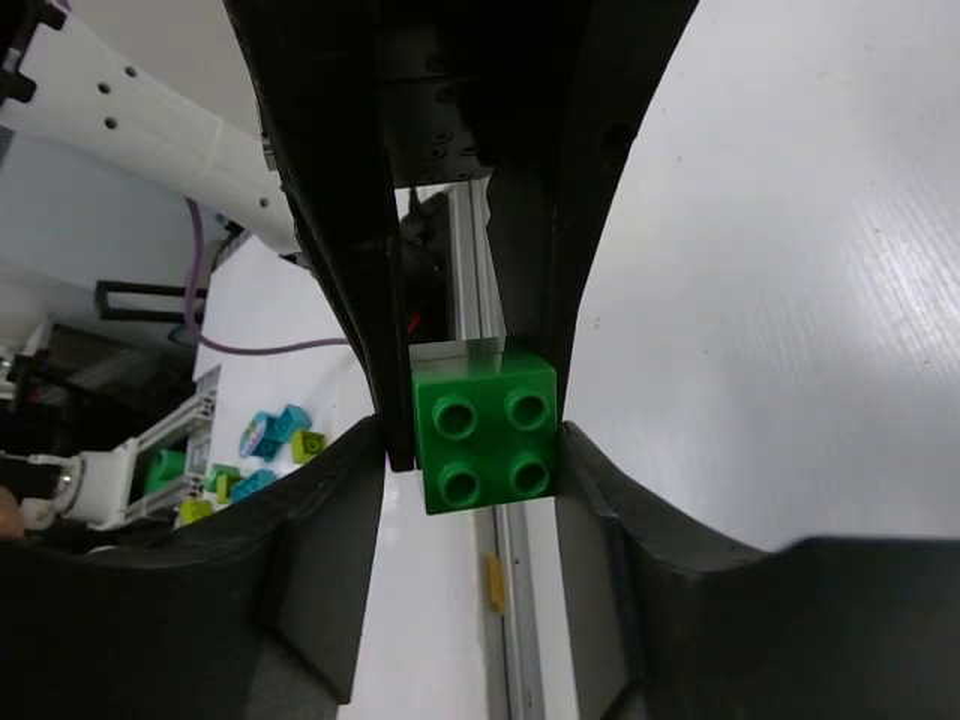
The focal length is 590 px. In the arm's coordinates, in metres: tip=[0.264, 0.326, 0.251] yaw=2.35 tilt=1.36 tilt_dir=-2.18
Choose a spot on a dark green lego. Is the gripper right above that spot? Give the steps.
Dark green lego: at (485, 408)
Where the gripper would land: (470, 431)
Gap right in the picture ≈ 0.018 m
Gap up in the picture ≈ -0.001 m
Picture right, in the arm's axes = (cos(yaw), sin(yaw)) = (cos(2.35), sin(2.35)) = (-0.703, 0.711)
Picture up, in the arm's axes = (-sin(yaw), cos(yaw)) = (-0.711, -0.703)
Move = gap right × picture right + gap up × picture up = 0.018 × (-0.703, 0.711) + (-0.001) × (-0.711, -0.703) = (-0.012, 0.014) m
Target = tip + move = (0.264, 0.326) + (-0.012, 0.014) = (0.252, 0.340) m
Distance to move = √((-0.012)² + 0.014²) = 0.018 m
Lined up (within 0.02 m)? 0.018 < 0.02, so yes
